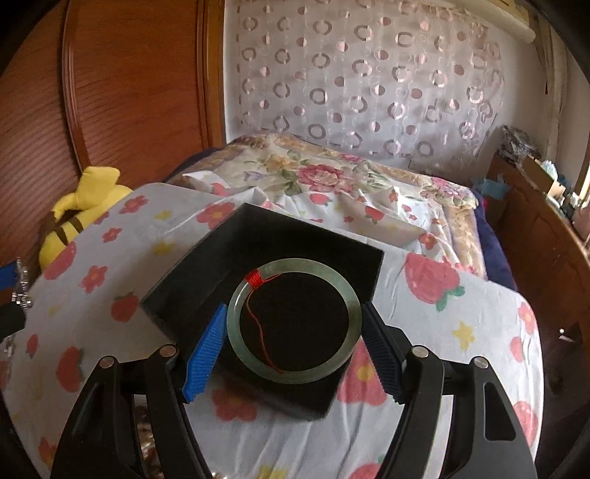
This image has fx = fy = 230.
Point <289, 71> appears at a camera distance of 1.422 m.
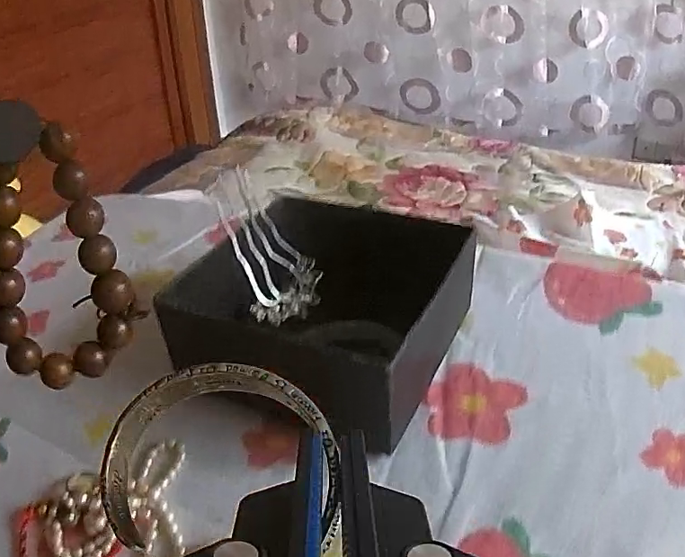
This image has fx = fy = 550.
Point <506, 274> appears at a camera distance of 0.356 m.
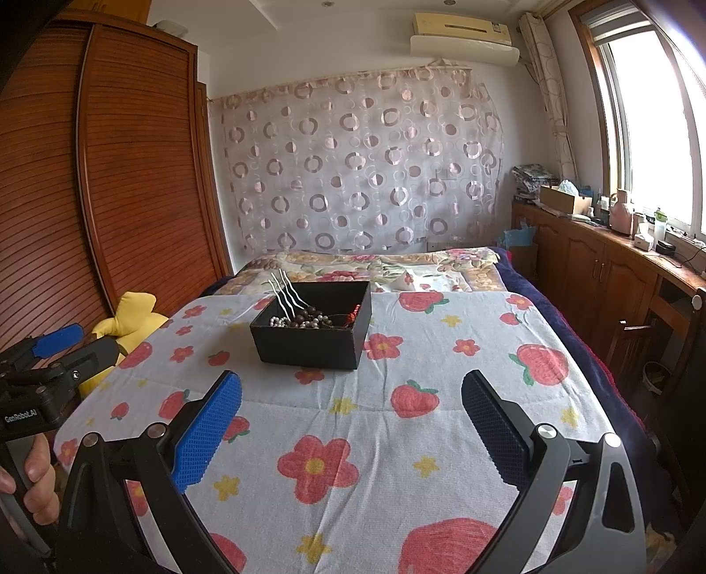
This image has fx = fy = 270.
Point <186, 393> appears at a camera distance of 0.275 m.
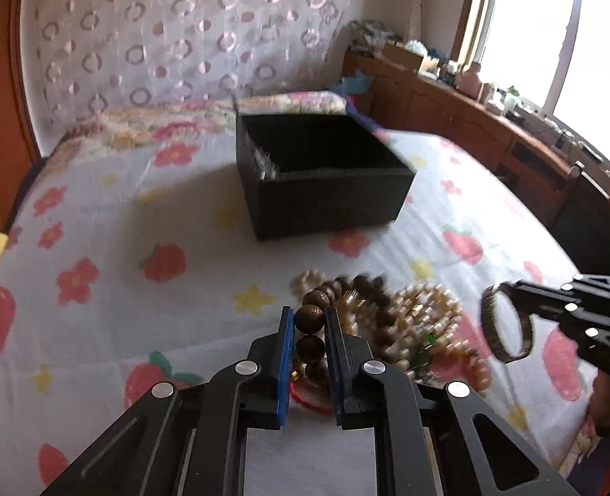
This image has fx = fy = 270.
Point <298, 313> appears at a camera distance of 0.120 m.
